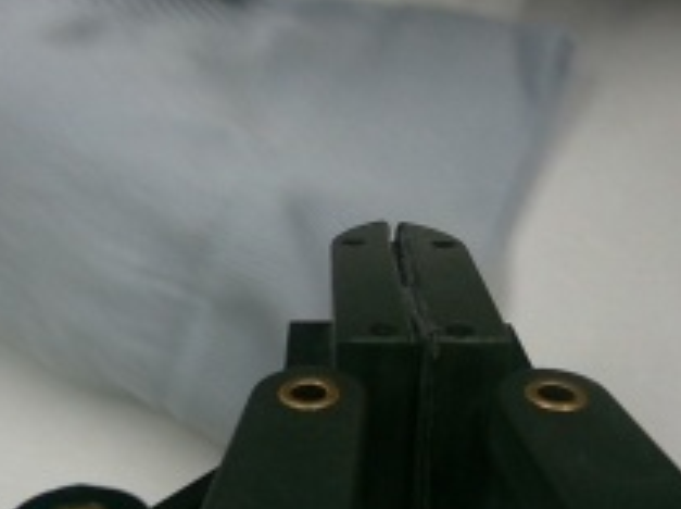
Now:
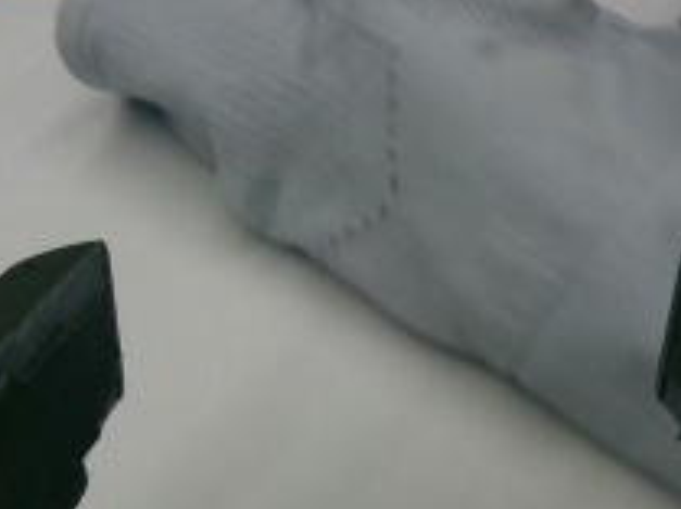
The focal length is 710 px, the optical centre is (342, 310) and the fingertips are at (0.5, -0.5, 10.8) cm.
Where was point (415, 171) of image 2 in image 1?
out of view
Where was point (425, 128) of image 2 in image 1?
out of view
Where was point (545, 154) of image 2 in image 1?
[144, 154]
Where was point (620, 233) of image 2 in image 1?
[237, 233]
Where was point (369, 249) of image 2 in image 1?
out of view
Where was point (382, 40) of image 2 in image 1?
out of view
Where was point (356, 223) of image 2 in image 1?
out of view
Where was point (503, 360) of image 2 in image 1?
[147, 393]
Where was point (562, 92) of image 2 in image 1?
[177, 72]
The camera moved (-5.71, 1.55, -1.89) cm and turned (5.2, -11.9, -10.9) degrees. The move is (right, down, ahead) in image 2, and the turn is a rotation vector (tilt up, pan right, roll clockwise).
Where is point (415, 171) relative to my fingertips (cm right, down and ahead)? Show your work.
In image 1: out of view, so can't triangulate
Depth by eye ≈ 19.2 cm
Right of the camera = (x - centre x) × depth / focal length = (415 - 342) × 19.2 / 710 = 2.0 cm
Down from the camera = (y - centre y) × depth / focal length = (171 - 310) × 19.2 / 710 = -3.8 cm
Offset = (right, down, depth) - fingertips = (2.0, -3.8, 19.2) - (0.5, -0.5, 10.8) = (1.5, -3.3, 8.4) cm
Would the fingertips close on that exact spot? no
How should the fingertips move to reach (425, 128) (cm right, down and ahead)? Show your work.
In image 1: out of view, so can't triangulate
Depth by eye ≈ 19.0 cm
Right of the camera = (x - centre x) × depth / focal length = (425 - 342) × 19.0 / 710 = 2.2 cm
Down from the camera = (y - centre y) × depth / focal length = (128 - 310) × 19.0 / 710 = -4.9 cm
Offset = (right, down, depth) - fingertips = (2.2, -4.9, 19.0) - (0.5, -0.5, 10.8) = (1.7, -4.4, 8.2) cm
Would the fingertips close on that exact spot? no
